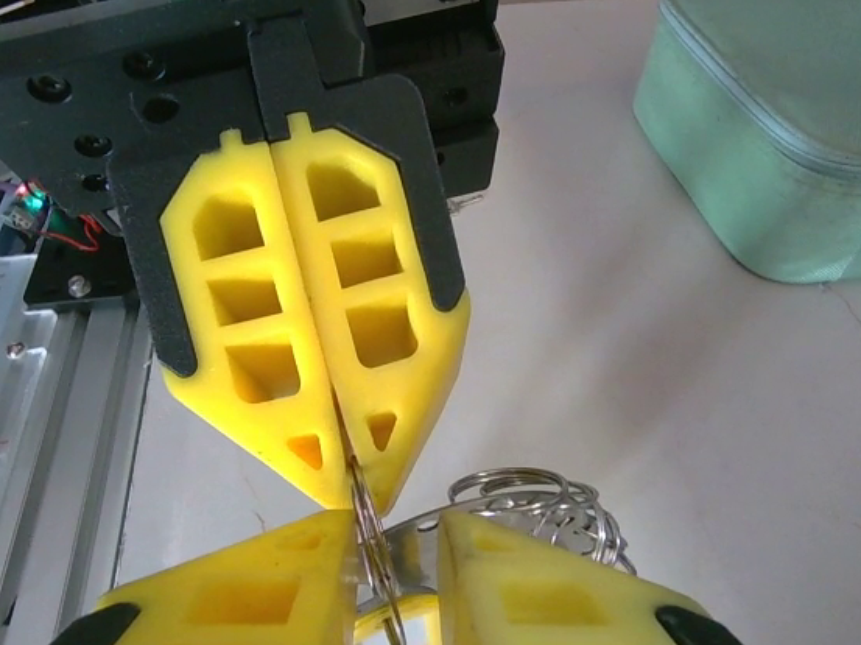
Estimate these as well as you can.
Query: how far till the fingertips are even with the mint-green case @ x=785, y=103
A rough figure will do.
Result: 29 cm
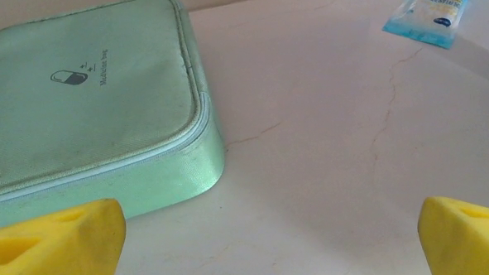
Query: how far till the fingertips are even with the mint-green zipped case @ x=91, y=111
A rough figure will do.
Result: 18 cm
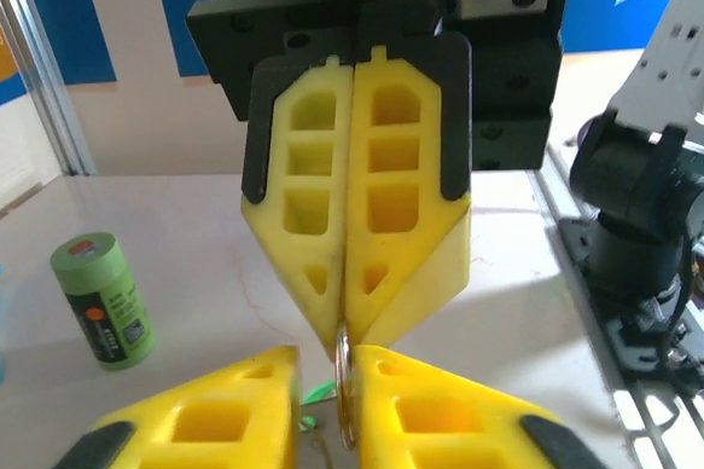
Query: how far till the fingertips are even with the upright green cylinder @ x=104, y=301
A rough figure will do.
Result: 22 cm
